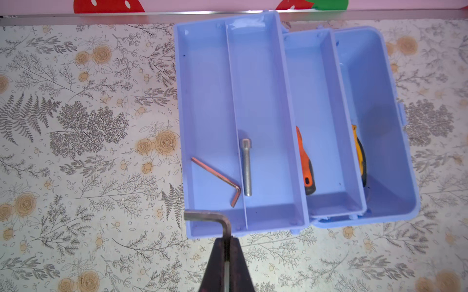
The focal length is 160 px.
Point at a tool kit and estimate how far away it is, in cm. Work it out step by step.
Pixel: (291, 114)
Opposite edges: (278, 16), (305, 227)
Size in pixels = sqrt((305 - 278)^2 + (227 - 16)^2) = 213 px
True size: about 22.2 cm
Distance from the camera = focal length * true size / size in pixels = 160 * 22.2 / 213 = 16.7 cm
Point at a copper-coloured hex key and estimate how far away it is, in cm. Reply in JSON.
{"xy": [195, 160], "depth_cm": 19.3}
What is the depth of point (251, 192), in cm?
18.4
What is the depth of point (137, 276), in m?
0.285
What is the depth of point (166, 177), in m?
0.305
